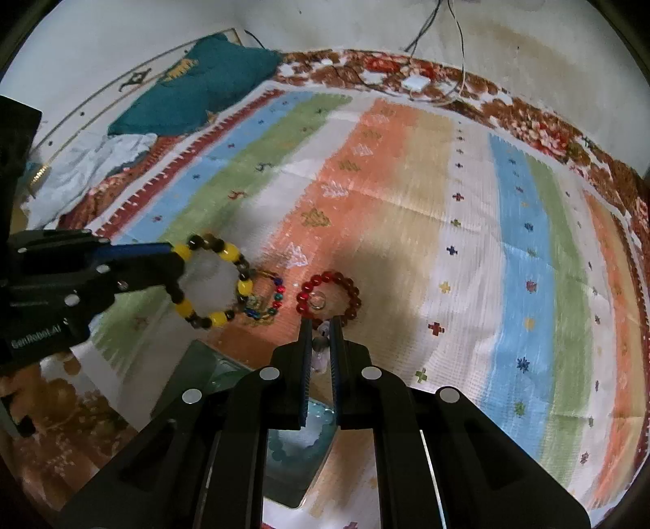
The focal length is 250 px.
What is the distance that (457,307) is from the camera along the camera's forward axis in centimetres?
26.2

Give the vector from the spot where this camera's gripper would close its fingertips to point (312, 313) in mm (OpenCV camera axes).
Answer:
(-13, 14, 141)

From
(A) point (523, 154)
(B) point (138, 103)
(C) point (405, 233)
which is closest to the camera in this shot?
(C) point (405, 233)

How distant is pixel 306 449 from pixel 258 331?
0.134 metres

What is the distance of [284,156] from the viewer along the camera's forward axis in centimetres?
43.0

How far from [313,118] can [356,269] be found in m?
0.418

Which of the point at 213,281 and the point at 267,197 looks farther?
the point at 267,197

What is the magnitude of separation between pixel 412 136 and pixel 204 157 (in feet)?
1.465

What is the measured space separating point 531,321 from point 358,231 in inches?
10.76

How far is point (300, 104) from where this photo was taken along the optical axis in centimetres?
56.5

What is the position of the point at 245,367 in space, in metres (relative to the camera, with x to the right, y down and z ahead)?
(-0.062, 0.080, 0.181)

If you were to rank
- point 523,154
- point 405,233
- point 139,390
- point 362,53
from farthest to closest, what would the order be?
point 362,53 > point 523,154 > point 405,233 > point 139,390

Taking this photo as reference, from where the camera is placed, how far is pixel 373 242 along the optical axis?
1.040 ft

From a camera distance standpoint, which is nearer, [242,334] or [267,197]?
[242,334]

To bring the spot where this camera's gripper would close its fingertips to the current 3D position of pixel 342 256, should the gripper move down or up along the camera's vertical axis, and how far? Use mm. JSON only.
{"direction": "up", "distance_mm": 50}

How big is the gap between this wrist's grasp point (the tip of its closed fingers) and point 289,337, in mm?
139

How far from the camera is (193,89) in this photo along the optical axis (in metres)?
0.527

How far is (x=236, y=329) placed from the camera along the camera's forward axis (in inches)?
10.32

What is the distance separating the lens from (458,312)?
25.9 centimetres

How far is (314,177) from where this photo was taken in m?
0.392

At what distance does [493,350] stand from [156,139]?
0.874 m

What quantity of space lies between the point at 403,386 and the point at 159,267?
4.89 inches

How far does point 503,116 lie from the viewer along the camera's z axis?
1.710ft

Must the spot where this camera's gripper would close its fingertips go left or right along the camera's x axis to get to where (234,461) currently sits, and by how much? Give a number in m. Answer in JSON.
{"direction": "left", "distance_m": 0.022}

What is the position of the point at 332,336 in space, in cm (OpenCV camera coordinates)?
(0.4, 3.0, 10.5)

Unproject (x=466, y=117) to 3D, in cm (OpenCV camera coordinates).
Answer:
(39.6, -41.4, 52.2)

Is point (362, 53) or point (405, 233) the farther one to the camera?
point (362, 53)
